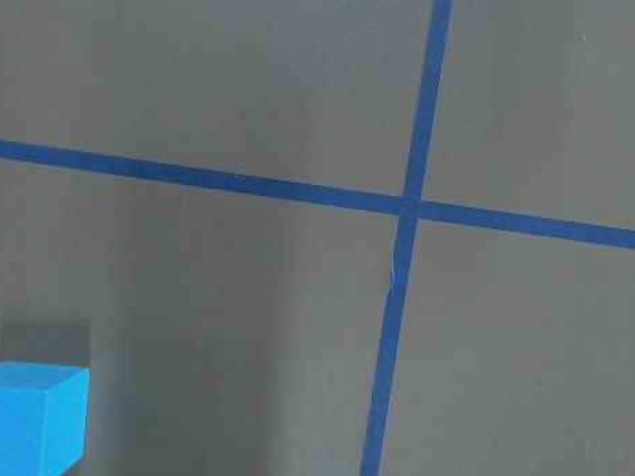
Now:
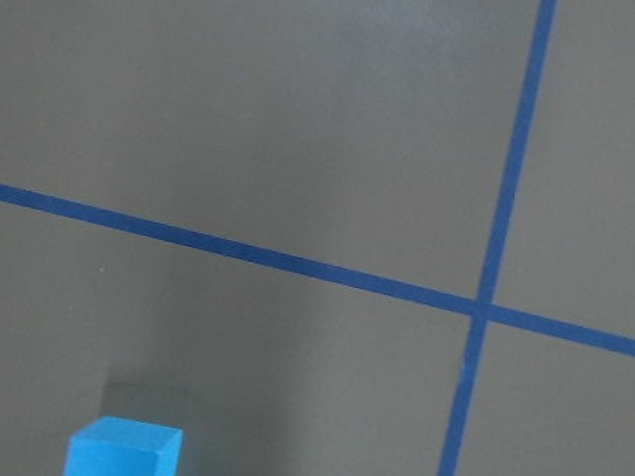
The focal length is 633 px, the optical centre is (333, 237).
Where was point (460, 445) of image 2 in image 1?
[396, 357]
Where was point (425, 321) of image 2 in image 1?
[348, 225]
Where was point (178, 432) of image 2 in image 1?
[84, 371]
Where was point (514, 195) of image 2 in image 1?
[437, 73]
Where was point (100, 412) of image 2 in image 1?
out of view
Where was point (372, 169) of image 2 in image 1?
[273, 58]
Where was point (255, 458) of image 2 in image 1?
[173, 392]
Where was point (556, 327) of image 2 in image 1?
[494, 218]
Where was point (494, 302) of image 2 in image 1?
[423, 197]
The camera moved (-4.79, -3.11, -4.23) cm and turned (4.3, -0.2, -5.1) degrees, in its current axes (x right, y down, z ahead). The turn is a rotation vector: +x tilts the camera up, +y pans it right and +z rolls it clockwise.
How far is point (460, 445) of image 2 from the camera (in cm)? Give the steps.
Match in image 1: (396, 357)
Lens distortion: small
Corrected for the turn = (396, 357) rotated by (-4.3, 0.2, 5.1) degrees = (386, 412)
Parallax in x = 386 - 460 = -74 px
Pixels from centre = 386 - 333 = 53 px
Depth = (focal length × move right - pixels from centre × move ahead) / parallax = (633 × (-4.79) - 53 × (-4.23)) / (-74) = (-3032.07 - (-224.19)) / (-74) = -2807.88 / (-74) = 37.9 cm
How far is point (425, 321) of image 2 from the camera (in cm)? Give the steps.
Match in image 1: (348, 225)
Lens distortion: small
Corrected for the turn = (348, 225) rotated by (-4.3, 0.2, 5.1) degrees = (349, 274)
Parallax in x = 349 - 425 = -76 px
Pixels from centre = 349 - 333 = 16 px
Depth = (focal length × move right - pixels from centre × move ahead) / parallax = (633 × (-4.79) - 16 × (-4.23)) / (-76) = (-3032.07 - (-67.68)) / (-76) = -2964.39 / (-76) = 39.0 cm
